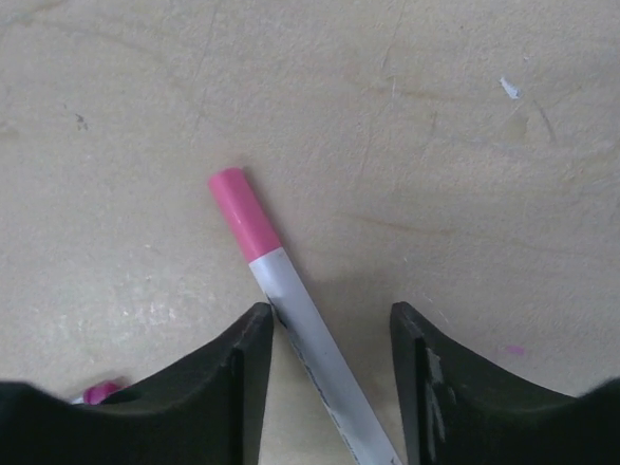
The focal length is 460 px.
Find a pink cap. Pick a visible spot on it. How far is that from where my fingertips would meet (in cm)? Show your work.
Where the fingertips would meet: pixel (331, 321), depth ~ 14.8 cm
Pink cap: pixel (228, 185), depth ~ 14.2 cm
Ahead = object depth - fingertip depth = 14.2 - 14.8 = -0.6 cm
Right of the fingertips ~ -3.2 cm
Down from the fingertips ~ -4.3 cm
Straight-line distance = sqrt(ahead**2 + right**2 + down**2) = sqrt((-0.6)**2 + (-3.2)**2 + (-4.3)**2) = 5.4 cm
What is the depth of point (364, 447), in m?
0.14
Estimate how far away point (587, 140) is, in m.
0.14
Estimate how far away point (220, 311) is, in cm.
15.2
